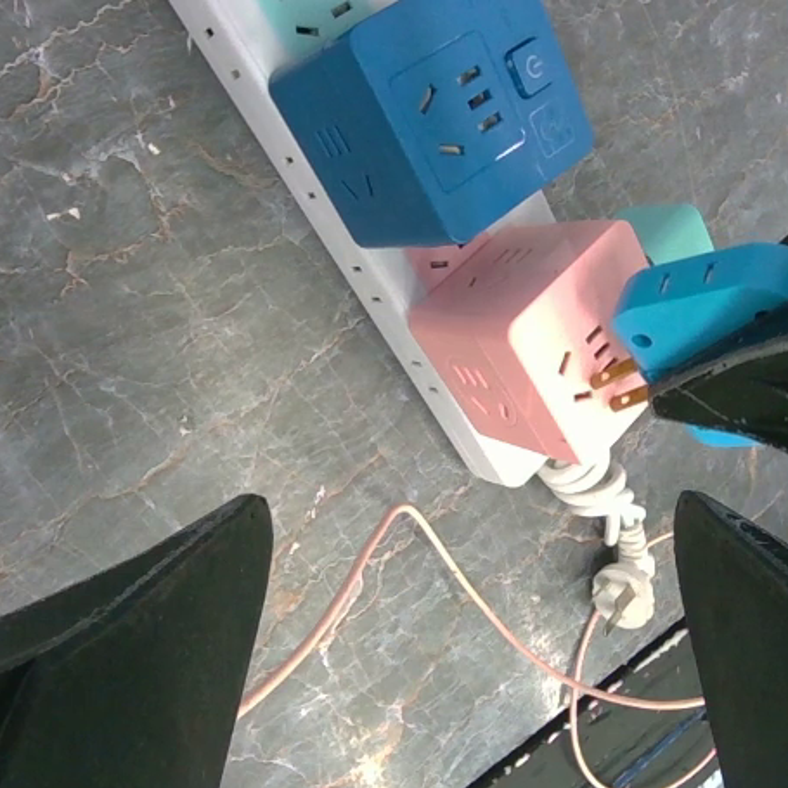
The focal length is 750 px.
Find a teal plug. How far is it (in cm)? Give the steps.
Position in the image: (690, 302)
Endpoints: (622, 342), (782, 246)
Span in the image = sqrt((782 - 622)**2 + (342 - 246)**2) = 187 px
Actual span ~ 4.8 cm
Distance from the camera = focal length * actual span / span in the image = 750 * 4.8 / 187 = 19.3 cm
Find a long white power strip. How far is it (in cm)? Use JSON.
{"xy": [250, 42], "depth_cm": 21.5}
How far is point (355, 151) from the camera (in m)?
0.203
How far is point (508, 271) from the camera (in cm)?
24.3
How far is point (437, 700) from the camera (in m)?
0.335
